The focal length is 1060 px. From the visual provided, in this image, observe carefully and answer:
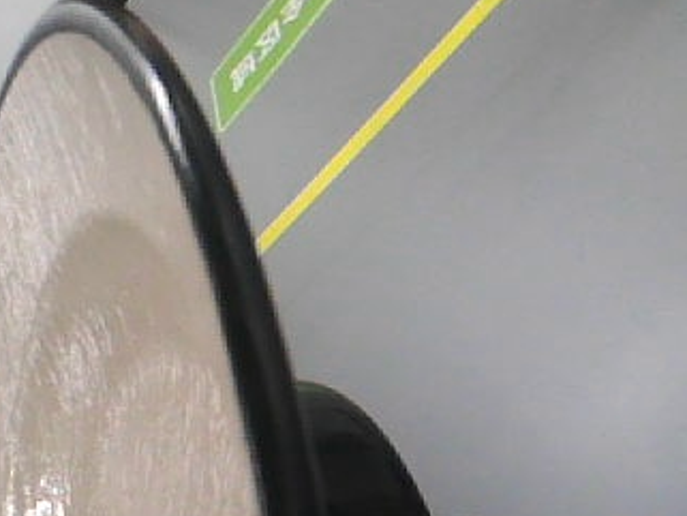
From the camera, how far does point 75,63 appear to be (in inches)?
6.93

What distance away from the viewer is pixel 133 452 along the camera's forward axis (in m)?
0.20

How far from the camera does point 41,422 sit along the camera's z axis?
0.23m

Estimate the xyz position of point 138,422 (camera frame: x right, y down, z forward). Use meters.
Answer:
(-0.040, 0.032, 0.203)

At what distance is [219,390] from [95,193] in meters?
0.05

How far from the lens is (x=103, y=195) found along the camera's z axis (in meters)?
0.19

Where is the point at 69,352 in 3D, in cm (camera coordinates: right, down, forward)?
(-5.9, 2.0, 22.4)

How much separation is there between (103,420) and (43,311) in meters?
0.03

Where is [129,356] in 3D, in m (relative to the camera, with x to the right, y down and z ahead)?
(-0.042, 0.019, 0.204)

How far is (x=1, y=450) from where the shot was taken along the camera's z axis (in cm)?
24.4

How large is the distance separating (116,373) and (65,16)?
8.0cm

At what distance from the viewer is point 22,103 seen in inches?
7.98

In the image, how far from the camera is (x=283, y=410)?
0.09 metres

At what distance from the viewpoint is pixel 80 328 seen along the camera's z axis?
218 mm

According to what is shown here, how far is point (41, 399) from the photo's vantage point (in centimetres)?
23.4
